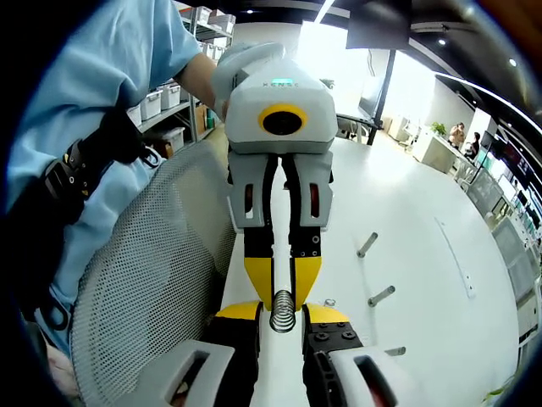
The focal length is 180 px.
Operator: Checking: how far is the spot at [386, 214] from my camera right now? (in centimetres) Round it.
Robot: 39 centimetres
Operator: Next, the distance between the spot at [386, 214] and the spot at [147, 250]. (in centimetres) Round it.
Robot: 49 centimetres
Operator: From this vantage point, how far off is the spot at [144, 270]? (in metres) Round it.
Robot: 0.17 metres
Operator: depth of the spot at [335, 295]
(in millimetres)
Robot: 249 millimetres
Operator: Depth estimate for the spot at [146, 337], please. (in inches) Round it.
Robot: 5 inches
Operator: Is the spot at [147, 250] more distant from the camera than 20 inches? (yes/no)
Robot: no
